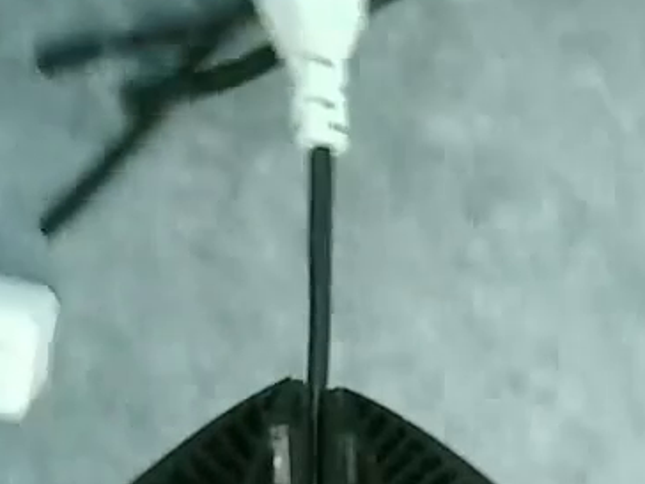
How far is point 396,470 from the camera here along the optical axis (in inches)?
4.31

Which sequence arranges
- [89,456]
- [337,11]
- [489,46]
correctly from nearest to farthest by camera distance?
[337,11], [489,46], [89,456]

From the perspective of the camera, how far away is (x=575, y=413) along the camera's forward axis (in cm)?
21.3

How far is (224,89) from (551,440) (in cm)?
12.9

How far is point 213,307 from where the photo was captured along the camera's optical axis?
208 mm

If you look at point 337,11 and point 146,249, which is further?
point 146,249

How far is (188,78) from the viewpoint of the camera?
18.2 centimetres

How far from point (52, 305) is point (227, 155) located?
62 millimetres

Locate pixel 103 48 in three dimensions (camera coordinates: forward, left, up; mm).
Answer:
(182, 48, 43)

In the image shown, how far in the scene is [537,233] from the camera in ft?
0.632

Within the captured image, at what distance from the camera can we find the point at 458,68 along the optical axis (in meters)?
0.178

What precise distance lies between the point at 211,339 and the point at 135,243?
0.032m

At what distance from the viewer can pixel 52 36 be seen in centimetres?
18.1

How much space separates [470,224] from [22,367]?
4.56 inches

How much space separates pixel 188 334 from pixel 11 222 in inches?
2.00

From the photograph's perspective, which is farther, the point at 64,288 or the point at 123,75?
the point at 64,288

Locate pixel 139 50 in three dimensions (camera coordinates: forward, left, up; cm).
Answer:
(18.1, 4.0, 4.2)

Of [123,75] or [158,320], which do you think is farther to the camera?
[158,320]

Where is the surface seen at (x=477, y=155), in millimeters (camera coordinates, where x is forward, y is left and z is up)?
(186, -36, 20)

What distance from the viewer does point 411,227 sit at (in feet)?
0.637

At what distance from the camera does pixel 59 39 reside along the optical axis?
18.1 cm

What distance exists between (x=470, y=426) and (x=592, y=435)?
0.034 meters

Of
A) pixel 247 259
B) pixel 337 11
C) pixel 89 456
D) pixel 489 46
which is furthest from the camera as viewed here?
pixel 89 456
